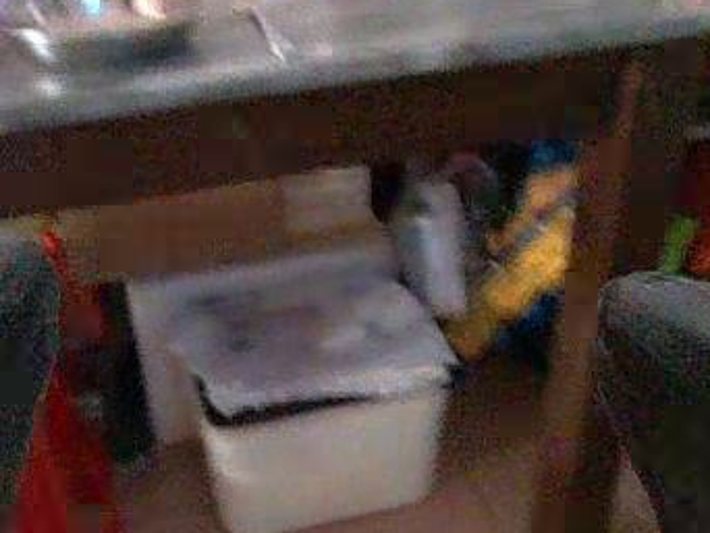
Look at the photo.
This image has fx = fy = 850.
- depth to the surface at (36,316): 9 centimeters.
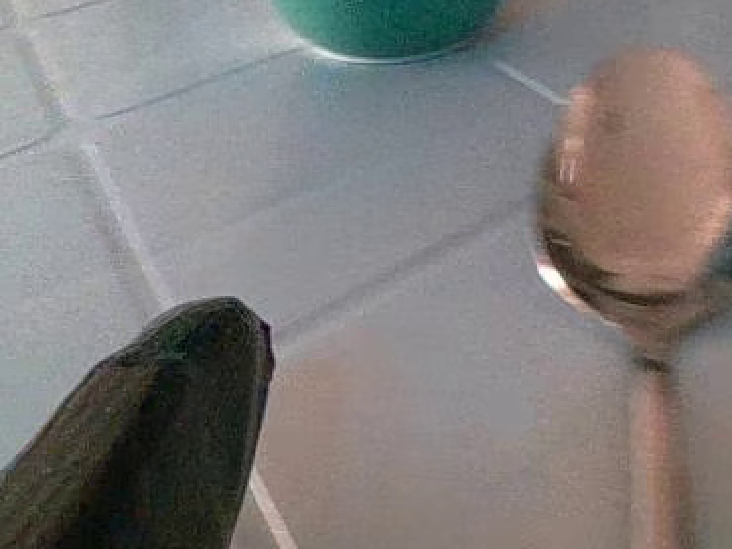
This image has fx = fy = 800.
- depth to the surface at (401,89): 21 centimeters.
